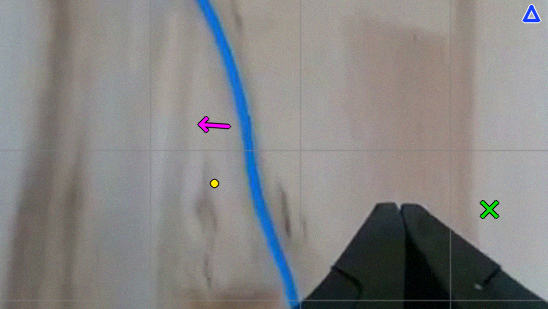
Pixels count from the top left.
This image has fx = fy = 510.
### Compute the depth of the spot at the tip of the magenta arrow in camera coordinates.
141 mm

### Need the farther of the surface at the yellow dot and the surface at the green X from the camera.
the surface at the green X

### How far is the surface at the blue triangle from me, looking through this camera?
181 mm

